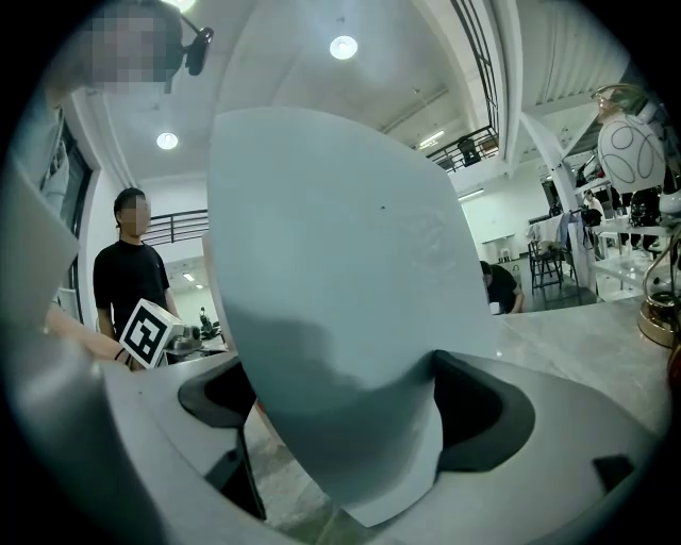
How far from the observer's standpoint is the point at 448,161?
3641 mm

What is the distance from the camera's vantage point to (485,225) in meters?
3.883

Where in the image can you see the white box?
(342,298)

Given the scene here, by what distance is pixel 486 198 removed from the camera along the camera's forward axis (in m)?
3.669

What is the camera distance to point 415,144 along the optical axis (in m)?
5.806

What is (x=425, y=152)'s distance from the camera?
5991 millimetres

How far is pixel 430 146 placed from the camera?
5591mm
